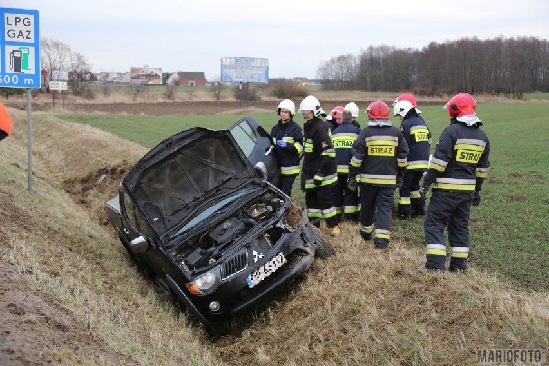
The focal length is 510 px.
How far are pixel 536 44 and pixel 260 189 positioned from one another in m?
84.2

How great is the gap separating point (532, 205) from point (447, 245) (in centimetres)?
290

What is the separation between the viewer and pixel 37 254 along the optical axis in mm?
5641

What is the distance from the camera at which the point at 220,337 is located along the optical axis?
16.9 ft

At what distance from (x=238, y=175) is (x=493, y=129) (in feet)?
68.0

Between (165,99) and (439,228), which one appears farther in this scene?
(165,99)

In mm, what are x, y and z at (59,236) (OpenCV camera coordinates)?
(-2948, 729, 6934)

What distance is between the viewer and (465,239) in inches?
218

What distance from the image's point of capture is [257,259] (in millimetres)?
4965

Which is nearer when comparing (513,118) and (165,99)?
(513,118)

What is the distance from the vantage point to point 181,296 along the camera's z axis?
5.01 meters

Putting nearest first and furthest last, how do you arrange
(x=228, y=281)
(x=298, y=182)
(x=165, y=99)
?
(x=228, y=281), (x=298, y=182), (x=165, y=99)

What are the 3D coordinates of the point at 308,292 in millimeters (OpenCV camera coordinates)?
(357, 1130, 5227)

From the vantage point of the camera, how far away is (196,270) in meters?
4.91

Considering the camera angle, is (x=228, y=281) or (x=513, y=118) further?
(x=513, y=118)

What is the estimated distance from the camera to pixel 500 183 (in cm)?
1089

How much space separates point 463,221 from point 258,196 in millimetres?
2326

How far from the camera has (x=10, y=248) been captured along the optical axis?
549 centimetres

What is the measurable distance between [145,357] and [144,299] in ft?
5.41

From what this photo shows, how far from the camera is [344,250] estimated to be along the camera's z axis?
640cm

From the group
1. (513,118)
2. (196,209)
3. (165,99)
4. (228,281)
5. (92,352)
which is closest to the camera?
(92,352)

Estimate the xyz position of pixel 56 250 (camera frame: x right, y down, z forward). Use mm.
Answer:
(-2657, 828, 6156)

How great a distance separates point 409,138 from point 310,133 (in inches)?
77.7
